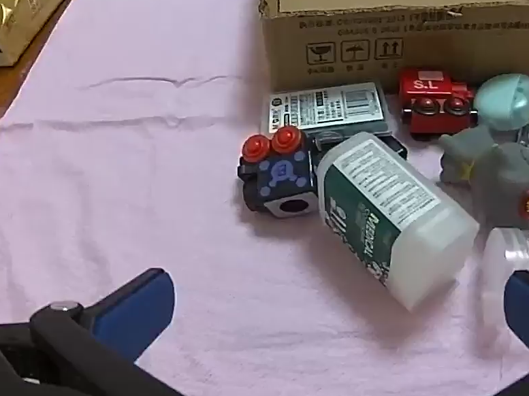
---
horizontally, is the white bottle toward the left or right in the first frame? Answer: Right
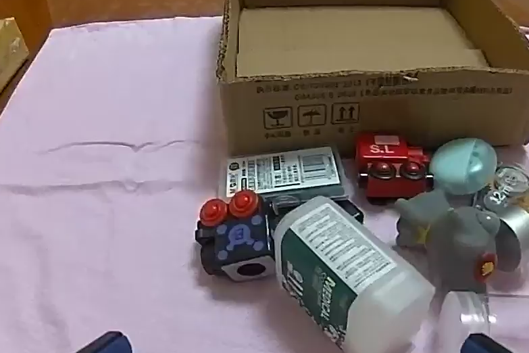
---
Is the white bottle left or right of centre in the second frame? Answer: Right
